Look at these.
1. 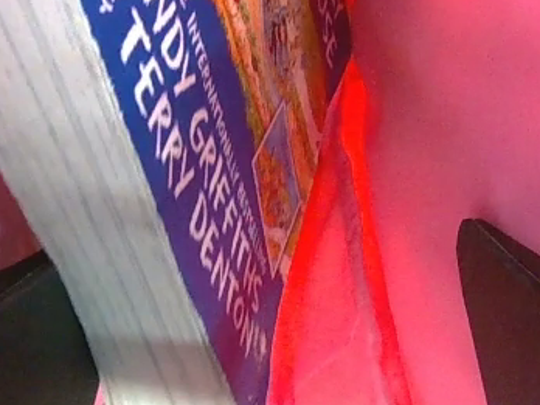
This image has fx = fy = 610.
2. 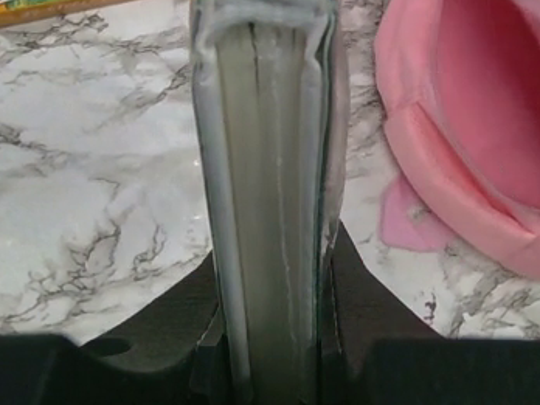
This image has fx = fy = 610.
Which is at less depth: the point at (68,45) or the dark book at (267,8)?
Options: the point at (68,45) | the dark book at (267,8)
the dark book at (267,8)
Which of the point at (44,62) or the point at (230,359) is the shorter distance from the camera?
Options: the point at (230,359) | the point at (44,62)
the point at (230,359)
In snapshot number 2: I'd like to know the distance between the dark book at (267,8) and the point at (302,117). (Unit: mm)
12mm
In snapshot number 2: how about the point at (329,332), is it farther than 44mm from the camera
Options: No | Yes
Yes
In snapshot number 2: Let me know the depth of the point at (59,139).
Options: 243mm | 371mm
371mm
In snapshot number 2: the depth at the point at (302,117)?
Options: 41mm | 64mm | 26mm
64mm
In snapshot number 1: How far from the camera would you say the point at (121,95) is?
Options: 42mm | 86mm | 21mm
86mm
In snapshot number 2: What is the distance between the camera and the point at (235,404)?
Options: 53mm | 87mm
87mm
